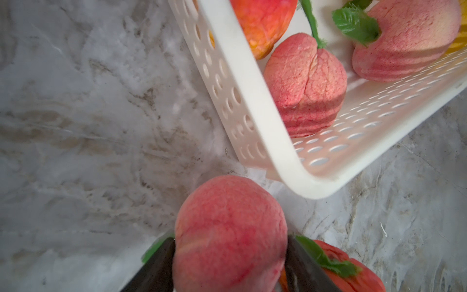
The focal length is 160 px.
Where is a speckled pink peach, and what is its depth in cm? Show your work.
Position in the image: (231, 227)
Edge pixels: (175, 233), (286, 233)
Apparent size = 286 - 175 = 111 px
Actual size ~ 4.9 cm
Distance = focal length * actual size / apparent size = 160 * 4.9 / 111 = 7.1 cm
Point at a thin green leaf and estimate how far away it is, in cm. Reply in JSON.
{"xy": [357, 25], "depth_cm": 15.4}
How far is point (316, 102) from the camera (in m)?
0.101
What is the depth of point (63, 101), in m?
0.107
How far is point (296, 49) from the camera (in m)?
0.100
